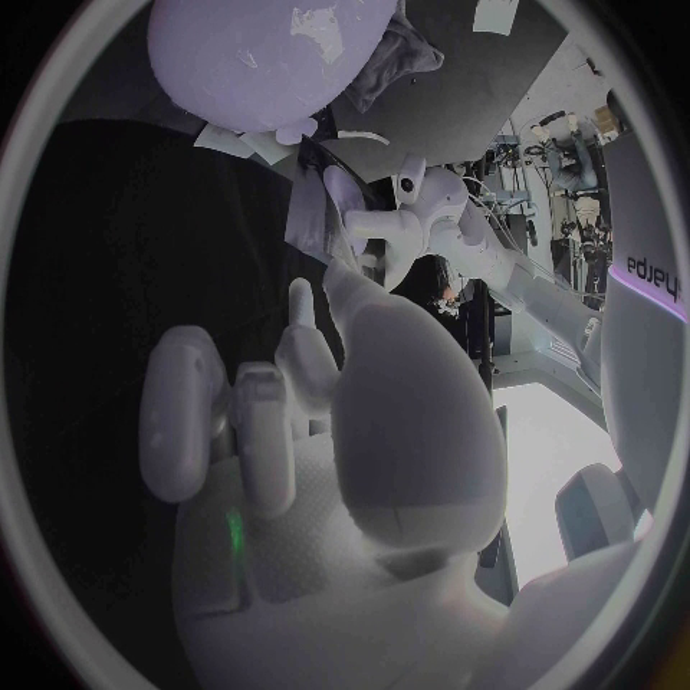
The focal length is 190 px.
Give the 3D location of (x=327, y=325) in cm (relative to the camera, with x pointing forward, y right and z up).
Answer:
(137.3, -8.8, 10.7)

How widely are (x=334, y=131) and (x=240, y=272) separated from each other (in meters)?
0.557

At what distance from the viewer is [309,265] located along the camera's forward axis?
122.0 centimetres

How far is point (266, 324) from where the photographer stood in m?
0.830

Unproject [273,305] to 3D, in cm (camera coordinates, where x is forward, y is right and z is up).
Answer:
(88.6, -31.3, 14.9)

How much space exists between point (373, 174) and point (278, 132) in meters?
0.378

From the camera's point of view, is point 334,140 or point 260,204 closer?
point 334,140

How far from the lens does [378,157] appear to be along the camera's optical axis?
1.475 feet

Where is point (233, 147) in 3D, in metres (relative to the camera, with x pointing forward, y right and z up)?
(0.270, -0.207, 0.309)

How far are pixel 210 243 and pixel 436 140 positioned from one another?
75.3cm

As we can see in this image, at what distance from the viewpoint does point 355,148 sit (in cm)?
39.6

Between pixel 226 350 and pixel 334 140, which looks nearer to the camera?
pixel 334 140

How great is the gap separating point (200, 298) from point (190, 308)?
0.049m

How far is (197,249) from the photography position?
0.512 meters

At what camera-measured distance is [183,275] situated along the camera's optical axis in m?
0.465

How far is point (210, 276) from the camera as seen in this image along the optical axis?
56.4cm

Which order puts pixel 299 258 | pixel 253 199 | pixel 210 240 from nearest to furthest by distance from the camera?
pixel 210 240 < pixel 253 199 < pixel 299 258

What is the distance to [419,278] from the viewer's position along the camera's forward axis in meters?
2.454

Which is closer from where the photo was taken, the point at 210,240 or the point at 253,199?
the point at 210,240

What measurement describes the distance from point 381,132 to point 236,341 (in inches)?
27.47

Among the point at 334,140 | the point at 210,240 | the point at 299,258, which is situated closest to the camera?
the point at 334,140

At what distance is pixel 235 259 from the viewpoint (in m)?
0.671

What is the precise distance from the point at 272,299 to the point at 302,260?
0.376 metres
